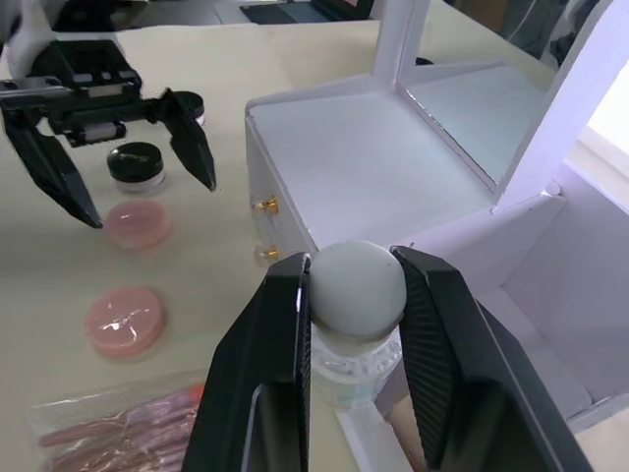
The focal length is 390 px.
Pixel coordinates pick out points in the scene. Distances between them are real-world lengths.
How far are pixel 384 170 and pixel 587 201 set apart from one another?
0.131 meters

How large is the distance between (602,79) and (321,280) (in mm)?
191

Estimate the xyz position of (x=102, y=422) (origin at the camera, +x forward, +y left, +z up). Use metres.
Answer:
(0.252, 0.138, -0.128)

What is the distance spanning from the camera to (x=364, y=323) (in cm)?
8.2

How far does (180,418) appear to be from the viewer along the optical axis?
258mm

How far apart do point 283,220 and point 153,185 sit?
0.200 m

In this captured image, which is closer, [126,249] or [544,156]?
[544,156]

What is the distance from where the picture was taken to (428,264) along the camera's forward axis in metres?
0.083

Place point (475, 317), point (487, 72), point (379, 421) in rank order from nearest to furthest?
point (475, 317) < point (379, 421) < point (487, 72)

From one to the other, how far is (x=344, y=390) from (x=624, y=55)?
0.200 metres

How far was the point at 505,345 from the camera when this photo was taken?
6.2 centimetres

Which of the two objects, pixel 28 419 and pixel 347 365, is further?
pixel 28 419

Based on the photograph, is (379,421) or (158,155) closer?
(379,421)

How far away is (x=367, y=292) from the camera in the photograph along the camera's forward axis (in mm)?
84

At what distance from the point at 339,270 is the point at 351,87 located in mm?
271

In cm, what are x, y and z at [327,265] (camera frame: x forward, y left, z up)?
(8.8, -0.4, -0.8)

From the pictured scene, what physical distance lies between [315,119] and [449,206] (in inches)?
4.79

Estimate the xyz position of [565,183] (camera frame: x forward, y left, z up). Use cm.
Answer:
(25.4, -16.9, 3.1)

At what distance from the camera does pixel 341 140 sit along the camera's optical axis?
280mm

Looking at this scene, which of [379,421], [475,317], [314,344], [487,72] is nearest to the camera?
[475,317]

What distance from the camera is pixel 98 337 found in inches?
11.19

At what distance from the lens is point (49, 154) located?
219mm

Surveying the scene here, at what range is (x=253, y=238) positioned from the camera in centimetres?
36.8
